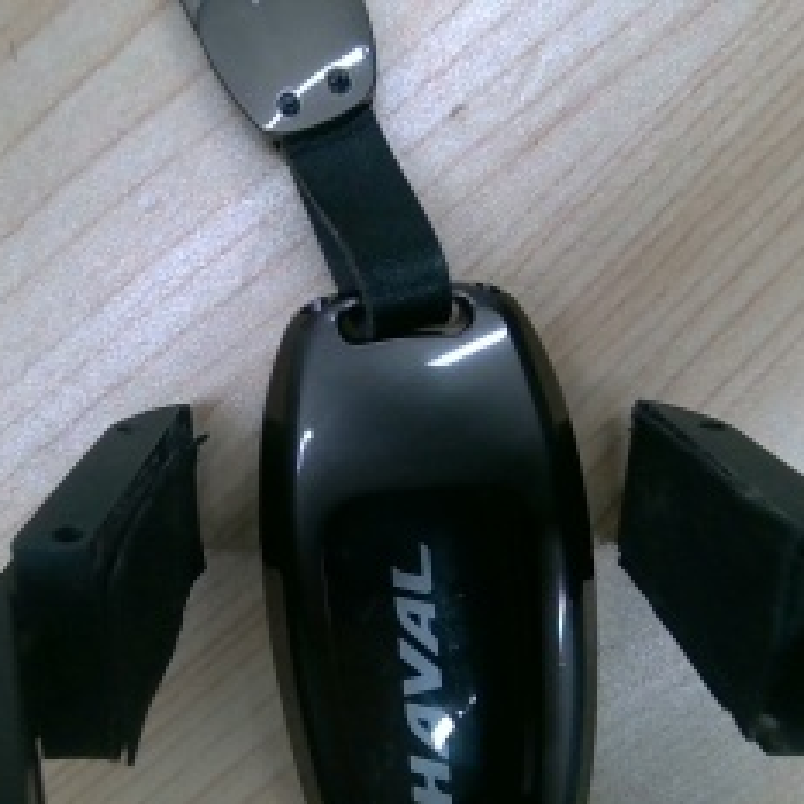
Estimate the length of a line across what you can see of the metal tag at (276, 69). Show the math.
Real size ≈ 2.0 cm
Endpoints: (215, 69), (374, 69)
Apparent size = 374 - 215 = 159 px
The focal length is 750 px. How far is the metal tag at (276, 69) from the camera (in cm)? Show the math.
Depth = focal length × real size / apparent size = 750 × 2.0 / 159 = 9.4 cm
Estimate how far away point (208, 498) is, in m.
0.109
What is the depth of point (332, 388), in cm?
8.9
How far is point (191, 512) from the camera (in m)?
0.095
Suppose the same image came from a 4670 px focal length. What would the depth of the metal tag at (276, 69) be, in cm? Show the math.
Depth = focal length × real size / apparent size = 4670 × 2.0 / 159 = 58.7 cm
